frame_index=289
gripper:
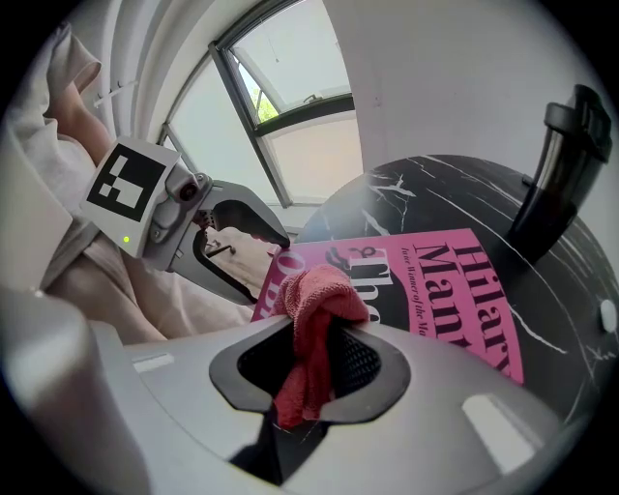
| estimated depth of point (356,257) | 14.4 cm |
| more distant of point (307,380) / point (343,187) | Point (343,187) |
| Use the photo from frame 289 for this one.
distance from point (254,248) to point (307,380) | 157.7 cm |
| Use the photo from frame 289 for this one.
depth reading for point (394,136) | 48.9 cm |
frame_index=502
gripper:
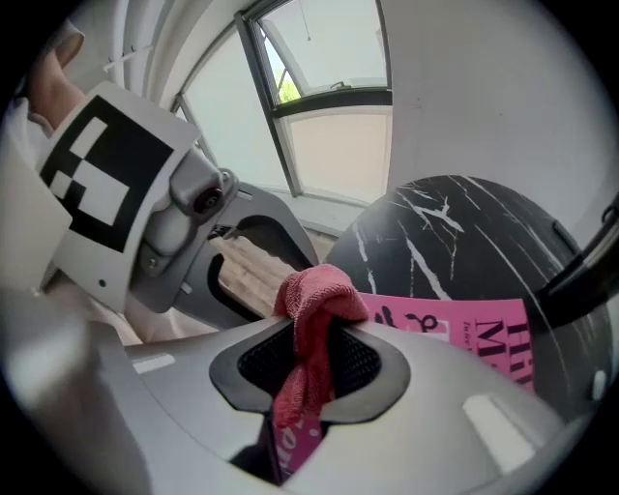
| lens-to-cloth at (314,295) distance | 8.4 cm |
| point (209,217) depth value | 8.2 cm |
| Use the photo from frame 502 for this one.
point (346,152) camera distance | 98.9 cm |
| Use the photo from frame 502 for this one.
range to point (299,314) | 8.5 cm |
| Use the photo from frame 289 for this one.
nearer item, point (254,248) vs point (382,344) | Point (382,344) |
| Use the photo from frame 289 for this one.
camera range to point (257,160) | 141.4 cm |
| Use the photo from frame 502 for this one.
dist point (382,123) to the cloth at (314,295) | 109.3 cm |
